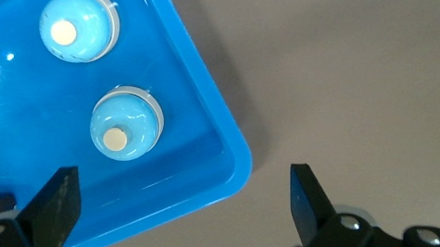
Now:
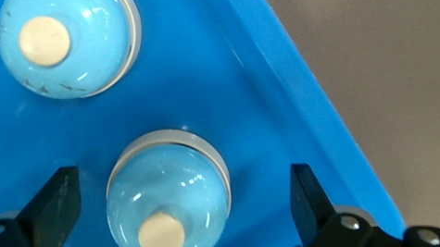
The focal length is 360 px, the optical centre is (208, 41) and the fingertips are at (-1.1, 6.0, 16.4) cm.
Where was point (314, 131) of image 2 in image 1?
[201, 95]
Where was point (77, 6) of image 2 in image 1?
[81, 14]
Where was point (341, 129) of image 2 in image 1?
[216, 95]
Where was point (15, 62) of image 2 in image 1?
[48, 42]
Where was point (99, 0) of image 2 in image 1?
[94, 10]
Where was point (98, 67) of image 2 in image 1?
[91, 47]
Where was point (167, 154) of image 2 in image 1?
[126, 99]
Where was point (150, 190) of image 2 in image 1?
[113, 116]
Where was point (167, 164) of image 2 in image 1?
[125, 104]
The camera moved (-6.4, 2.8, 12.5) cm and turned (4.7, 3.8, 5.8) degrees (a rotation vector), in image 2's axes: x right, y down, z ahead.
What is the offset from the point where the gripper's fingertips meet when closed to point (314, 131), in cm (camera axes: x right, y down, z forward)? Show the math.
In image 1: (201, 95)
Lens distortion: small
Without the rotation = (201, 95) rotated by (-4.7, -3.8, -5.8) degrees = (184, 127)
Disparity in x = 184 - 314 = -130 px
Pixels from centre = 184 - 208 = -24 px
Depth = (focal length × move right - pixels from centre × move ahead) / disparity = (360 × (-6.4) - (-24) × 12.5) / (-130) = (-2304 - (-300)) / (-130) = -2004 / (-130) = 15.4 cm
Right of the camera = (x - centre x) × depth / focal length = (314 - 208) × 15.4 / 360 = 4.5 cm
Down from the camera = (y - centre y) × depth / focal length = (131 - 41) × 15.4 / 360 = 3.9 cm
From the fingertips = (right, down, depth) - fingertips = (4.5, 3.9, 15.4) - (-1.1, 6.0, 16.4) = (5.6, -2.1, -1.0) cm
Is that point where the fingertips would close? no
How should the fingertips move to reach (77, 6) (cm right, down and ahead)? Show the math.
In image 1: (81, 14)
Lens distortion: small
Without the rotation = (81, 14) rotated by (-4.7, -3.8, -5.8) degrees = (53, 58)
Disparity in y = 58 - 6 = 52 px
Pixels from centre = 58 - 41 = 17 px
Depth = (focal length × move down - pixels from centre × move ahead) / disparity = (360 × 2.8 - 17 × 12.5) / 52 = (1008 - 212.5) / 52 = 795.5 / 52 = 15.3 cm
Right of the camera = (x - centre x) × depth / focal length = (77 - 208) × 15.3 / 360 = -5.6 cm
Down from the camera = (y - centre y) × depth / focal length = (6 - 41) × 15.3 / 360 = -1.5 cm
From the fingertips = (right, down, depth) - fingertips = (-5.6, -1.5, 15.3) - (-1.1, 6.0, 16.4) = (-4.5, -7.5, -1.1) cm
Is that point where the fingertips would close? no
